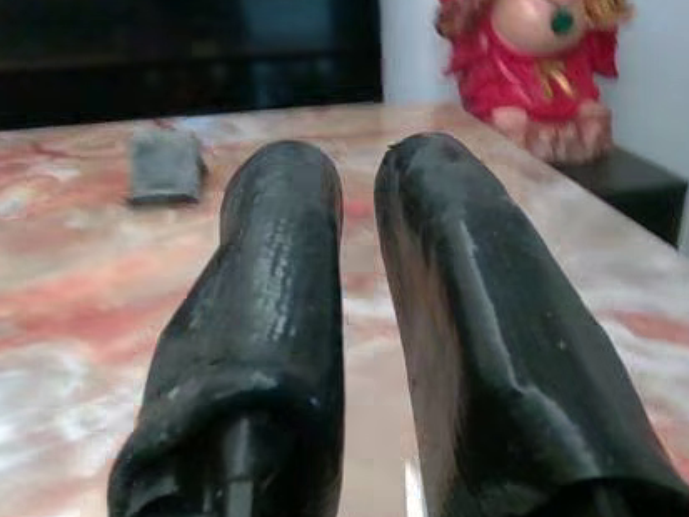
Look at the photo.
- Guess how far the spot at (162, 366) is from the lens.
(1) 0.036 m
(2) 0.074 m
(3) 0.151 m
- (2)
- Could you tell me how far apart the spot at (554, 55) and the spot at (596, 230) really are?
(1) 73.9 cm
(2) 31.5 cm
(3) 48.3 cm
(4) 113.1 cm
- (1)
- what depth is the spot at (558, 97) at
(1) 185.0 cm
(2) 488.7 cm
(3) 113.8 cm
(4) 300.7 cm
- (3)
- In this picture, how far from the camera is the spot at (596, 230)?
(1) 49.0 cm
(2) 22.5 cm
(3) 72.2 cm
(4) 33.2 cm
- (1)
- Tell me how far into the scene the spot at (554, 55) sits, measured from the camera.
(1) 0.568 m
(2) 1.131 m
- (2)
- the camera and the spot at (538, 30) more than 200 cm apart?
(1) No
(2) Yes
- (1)
